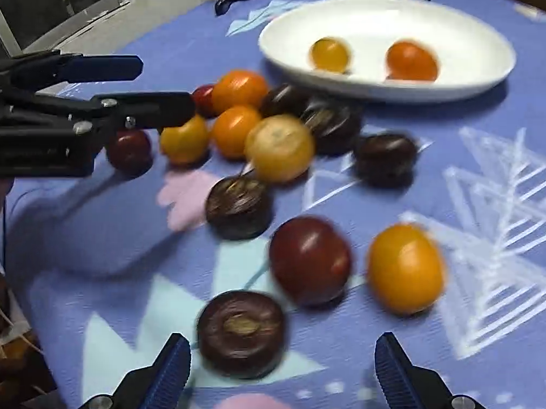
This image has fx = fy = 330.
In this wrist photo, which way must the orange-yellow fruit at (405, 267) be shifted sideways to sit at the horizontal centre?
Options: left | right
Answer: left
left or right: which way does the orange-yellow fruit at (405, 267) go to reach the dark round fruit at (241, 338)?
Options: right | left
Answer: left
width of the red fruit at (310, 258) less than 80 millimetres?
Options: Yes | No
Answer: Yes
So if the red fruit at (310, 258) were to go to where the orange-yellow fruit at (405, 267) is, what's that move in the camera's left/right, up/down and forward/back?
Options: 39 millimetres right; 4 millimetres down; 4 millimetres back | 39 millimetres left; 4 millimetres down; 4 millimetres back
Answer: 39 millimetres right; 4 millimetres down; 4 millimetres back
